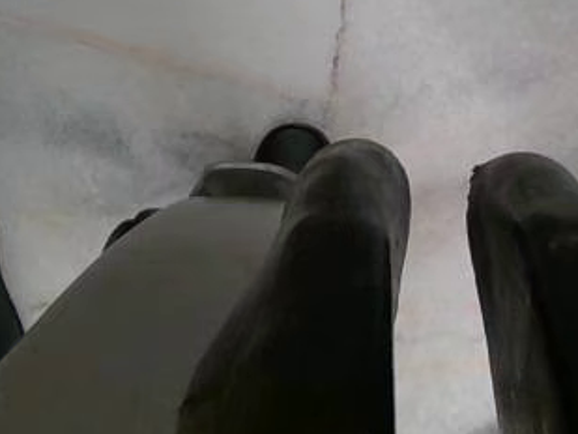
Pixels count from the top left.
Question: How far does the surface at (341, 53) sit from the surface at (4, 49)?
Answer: 26.7 cm.

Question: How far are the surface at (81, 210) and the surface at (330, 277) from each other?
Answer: 61.6 cm.

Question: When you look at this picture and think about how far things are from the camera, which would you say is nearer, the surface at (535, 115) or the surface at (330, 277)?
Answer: The surface at (330, 277).

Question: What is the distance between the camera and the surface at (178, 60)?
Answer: 61.8 cm.

